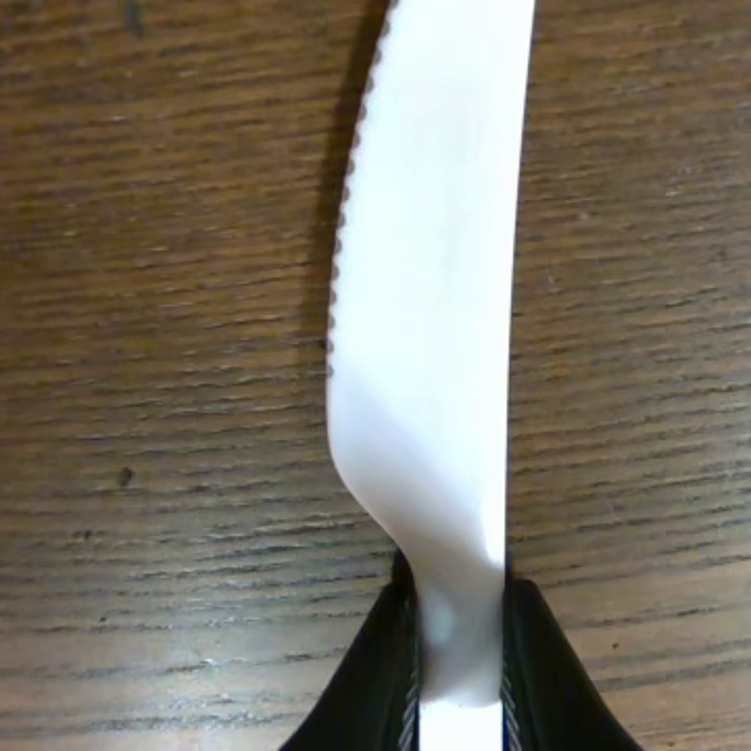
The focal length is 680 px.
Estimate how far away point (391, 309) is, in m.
0.083
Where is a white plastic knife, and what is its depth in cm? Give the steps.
Pixel: (420, 280)
Edges: (331, 369), (506, 376)
Apparent size = sqrt((506 - 331)^2 + (376 - 369)^2) = 175 px
Real size: about 2.2 cm
Distance = focal length * real size / apparent size = 680 * 2.2 / 175 = 8.5 cm
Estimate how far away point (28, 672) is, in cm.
10.1
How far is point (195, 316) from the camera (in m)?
0.086
